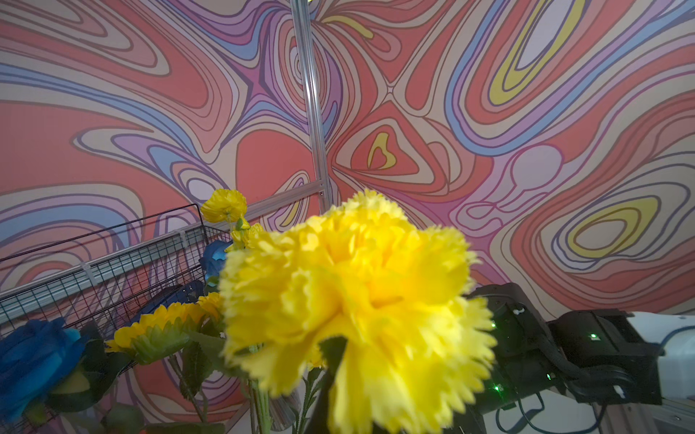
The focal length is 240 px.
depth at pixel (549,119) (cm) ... 48
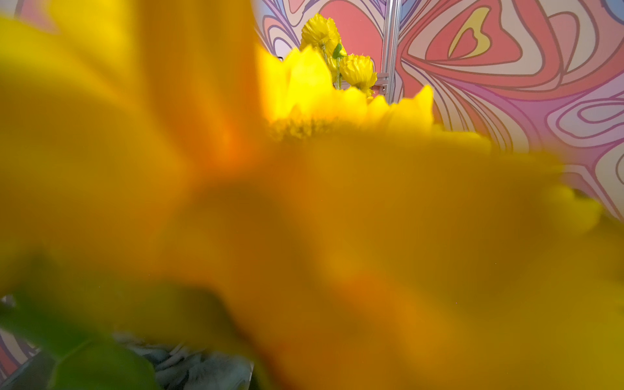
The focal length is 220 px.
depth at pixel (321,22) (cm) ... 30
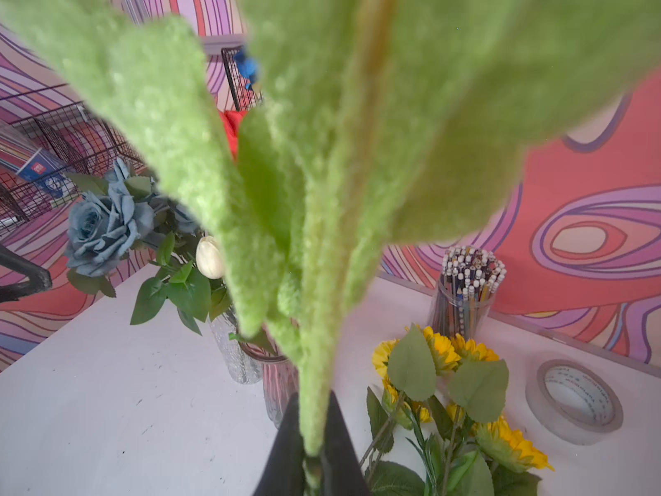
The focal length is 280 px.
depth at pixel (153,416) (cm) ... 47
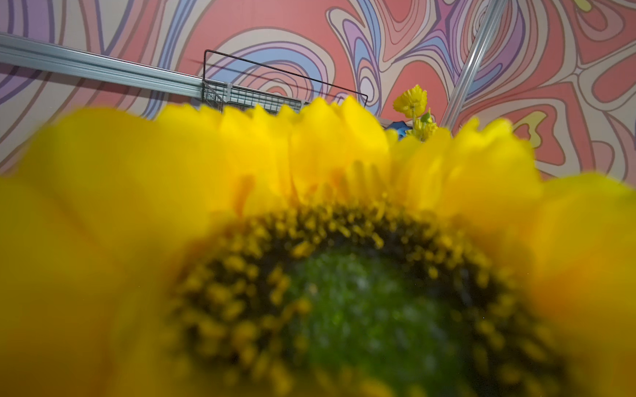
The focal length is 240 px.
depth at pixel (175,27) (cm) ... 39
